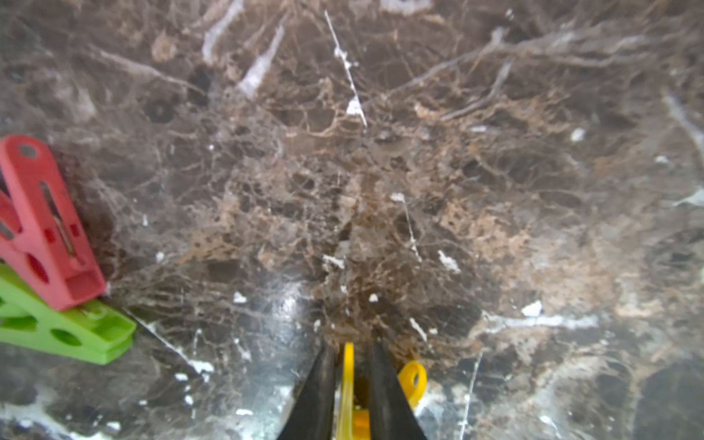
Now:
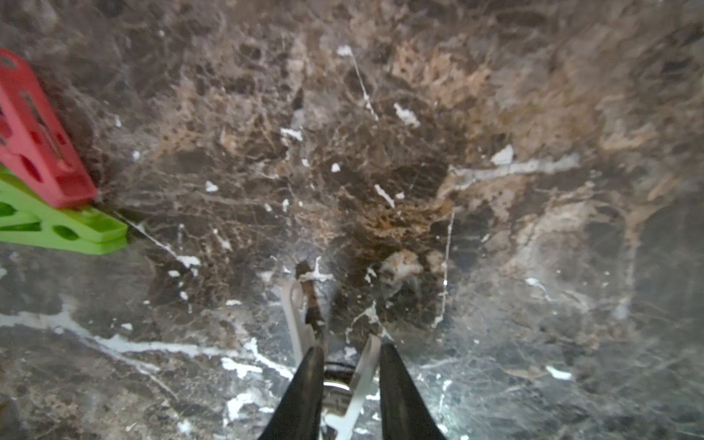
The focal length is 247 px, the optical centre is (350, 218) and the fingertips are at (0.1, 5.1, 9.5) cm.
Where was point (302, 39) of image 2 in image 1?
[357, 180]
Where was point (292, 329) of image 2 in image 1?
out of view
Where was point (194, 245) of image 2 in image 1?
[210, 352]
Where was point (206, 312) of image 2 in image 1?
[212, 419]
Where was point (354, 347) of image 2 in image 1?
out of view
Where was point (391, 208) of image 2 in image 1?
[423, 341]
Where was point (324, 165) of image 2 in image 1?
[362, 294]
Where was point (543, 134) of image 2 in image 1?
[569, 295]
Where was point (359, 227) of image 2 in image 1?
[389, 354]
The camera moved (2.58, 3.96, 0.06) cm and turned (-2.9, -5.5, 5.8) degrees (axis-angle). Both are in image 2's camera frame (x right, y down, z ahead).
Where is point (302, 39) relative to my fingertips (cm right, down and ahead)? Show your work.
In image 1: (357, 180)
Lens distortion: small
Corrected for the turn = (357, 180) rotated by (2.9, 5.5, -5.8) degrees = (376, 165)
Shift in y = 165 − 39 = 126 px
Pixels from centre = 165 − 218 = -53 px
Depth = (focal length × move down − pixels from centre × move ahead) ÷ shift = (247 × 3.96 − (-53) × 0.06) ÷ 126 = (978.12 − (-3.18)) ÷ 126 = 981.3 ÷ 126 = 7.8 cm
Right of the camera ≈ -1.5 cm
Down from the camera ≈ -5.3 cm
From the fingertips = (right, down, depth) − fingertips = (-1.5, -5.3, 7.8) − (0.1, 5.1, 9.5) = (-1.6, -10.4, -1.7) cm
Between the fingers? no
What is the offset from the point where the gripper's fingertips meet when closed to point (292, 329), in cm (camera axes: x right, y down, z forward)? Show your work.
In image 1: out of view, so can't triangulate
Depth ≈ 10.3 cm
Right of the camera ≈ -2.4 cm
Down from the camera ≈ 4.3 cm
From the fingertips = (right, down, depth) − fingertips = (-2.4, 4.3, 10.3) − (0.1, 5.1, 9.5) = (-2.5, -0.8, 0.8) cm
Between the fingers? maybe
